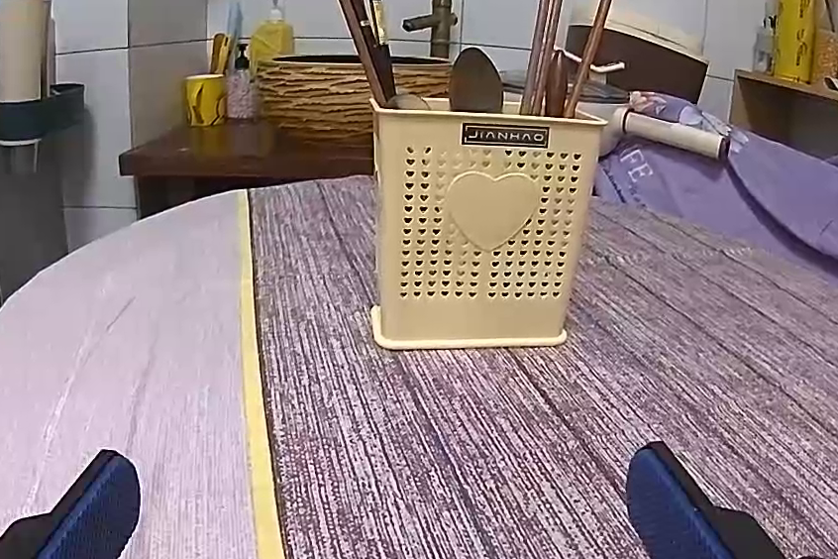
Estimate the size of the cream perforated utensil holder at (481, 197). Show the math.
True span ≈ 13.3 cm
Edge pixels: (378, 223), (586, 226)
Span in pixels = √((586 - 378)² + (226 - 223)²) = 208 px
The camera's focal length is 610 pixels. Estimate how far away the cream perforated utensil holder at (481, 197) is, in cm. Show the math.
Depth = focal length · true span / span in pixels = 610 · 13.3 / 208 = 39.0 cm
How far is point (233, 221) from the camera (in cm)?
60.7
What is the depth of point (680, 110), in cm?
90.2
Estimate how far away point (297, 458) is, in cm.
29.0
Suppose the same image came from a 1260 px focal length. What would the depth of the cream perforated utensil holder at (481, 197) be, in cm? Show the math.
Depth = focal length · true span / span in pixels = 1260 · 13.3 / 208 = 80.6 cm
